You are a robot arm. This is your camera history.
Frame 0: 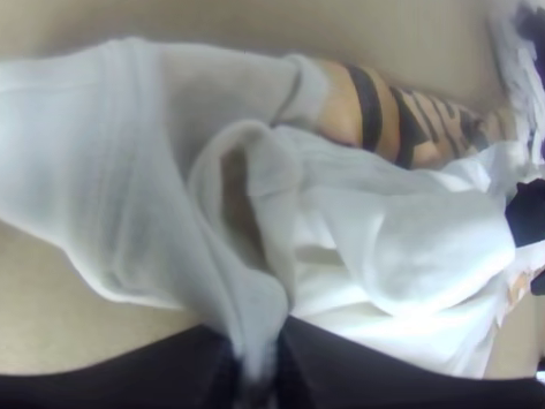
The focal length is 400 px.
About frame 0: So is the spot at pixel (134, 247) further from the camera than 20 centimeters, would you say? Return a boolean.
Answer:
false
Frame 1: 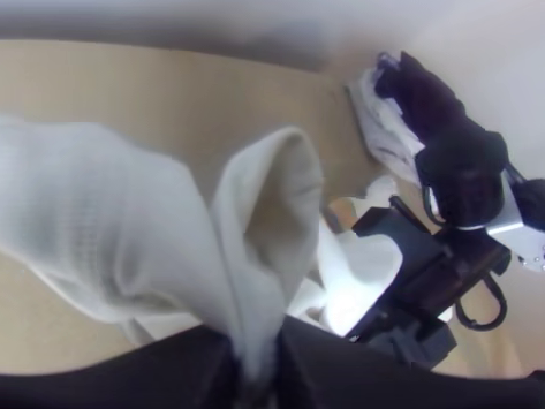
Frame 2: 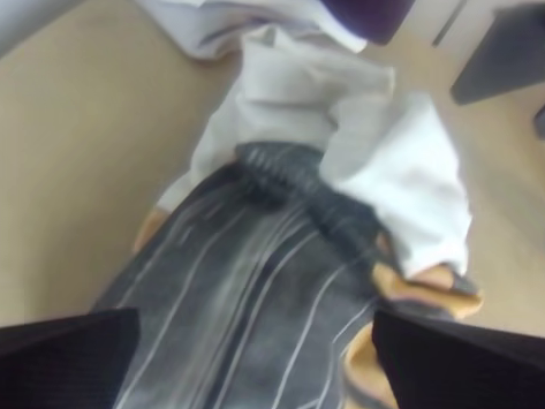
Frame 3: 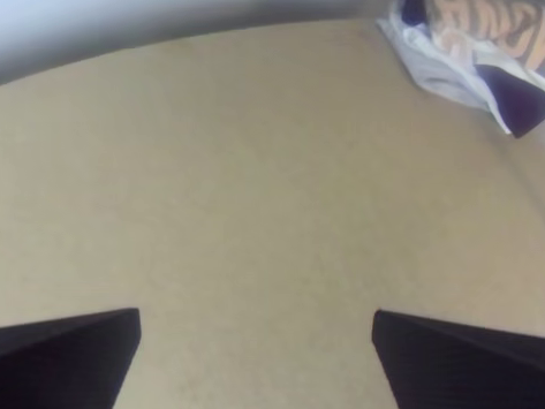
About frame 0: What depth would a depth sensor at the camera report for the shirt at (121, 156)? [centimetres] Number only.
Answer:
10.1
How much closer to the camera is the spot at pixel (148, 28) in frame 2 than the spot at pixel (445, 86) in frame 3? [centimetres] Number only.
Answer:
17.6
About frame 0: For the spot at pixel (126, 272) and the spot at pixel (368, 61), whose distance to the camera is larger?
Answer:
spot at pixel (368, 61)
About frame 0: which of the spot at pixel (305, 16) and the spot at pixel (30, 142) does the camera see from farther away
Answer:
spot at pixel (305, 16)
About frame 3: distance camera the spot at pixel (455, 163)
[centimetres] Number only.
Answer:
47.7
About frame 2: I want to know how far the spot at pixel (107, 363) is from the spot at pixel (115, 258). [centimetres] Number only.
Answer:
16.3
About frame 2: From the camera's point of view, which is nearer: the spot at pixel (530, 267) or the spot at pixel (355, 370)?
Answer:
spot at pixel (355, 370)
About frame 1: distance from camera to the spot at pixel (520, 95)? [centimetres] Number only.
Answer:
133.1
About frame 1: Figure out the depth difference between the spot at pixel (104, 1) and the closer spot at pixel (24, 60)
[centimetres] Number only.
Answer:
21.4
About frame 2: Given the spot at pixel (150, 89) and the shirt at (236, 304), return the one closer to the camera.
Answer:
shirt at (236, 304)
